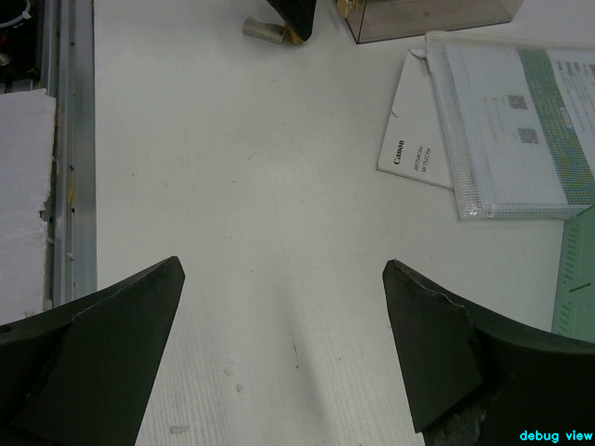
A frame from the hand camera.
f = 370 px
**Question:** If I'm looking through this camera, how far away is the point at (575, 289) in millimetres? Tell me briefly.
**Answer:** The camera is 304mm from the point at (575, 289).

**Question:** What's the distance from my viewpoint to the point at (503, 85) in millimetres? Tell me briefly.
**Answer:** The point at (503, 85) sits about 406mm away.

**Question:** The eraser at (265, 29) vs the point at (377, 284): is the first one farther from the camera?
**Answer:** Yes.

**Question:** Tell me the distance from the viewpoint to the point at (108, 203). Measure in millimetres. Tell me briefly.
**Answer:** Looks like 350mm.

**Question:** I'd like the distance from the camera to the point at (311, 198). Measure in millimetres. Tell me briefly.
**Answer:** About 359mm from the camera.

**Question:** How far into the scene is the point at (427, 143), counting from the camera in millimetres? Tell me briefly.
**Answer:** Roughly 382mm.

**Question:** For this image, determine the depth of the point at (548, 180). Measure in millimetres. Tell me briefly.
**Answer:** It's about 360mm away.

